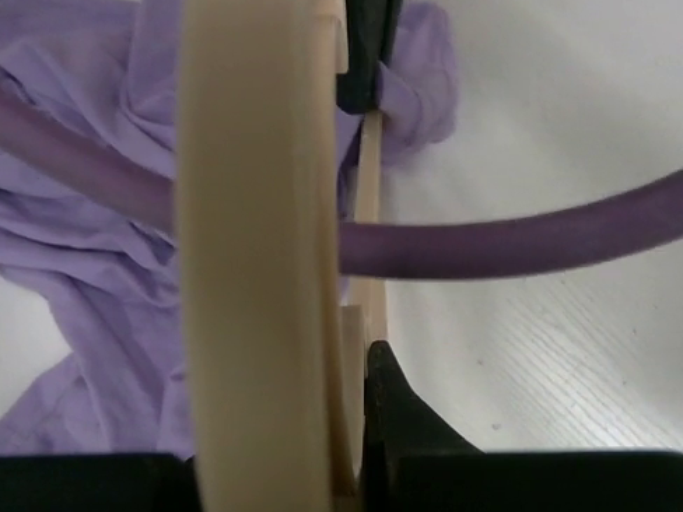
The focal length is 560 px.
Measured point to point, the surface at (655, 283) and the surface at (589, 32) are 15.9 cm apart.
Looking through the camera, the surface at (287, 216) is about 4.1 cm away.
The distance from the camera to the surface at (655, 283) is 28.8 cm.
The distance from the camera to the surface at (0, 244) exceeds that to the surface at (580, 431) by 6.6 cm.
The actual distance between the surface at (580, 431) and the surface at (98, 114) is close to 32.4 cm.
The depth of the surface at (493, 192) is 31.9 cm.
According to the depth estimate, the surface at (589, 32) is 33.4 cm from the camera.
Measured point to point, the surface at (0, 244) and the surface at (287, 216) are 36.2 cm apart.
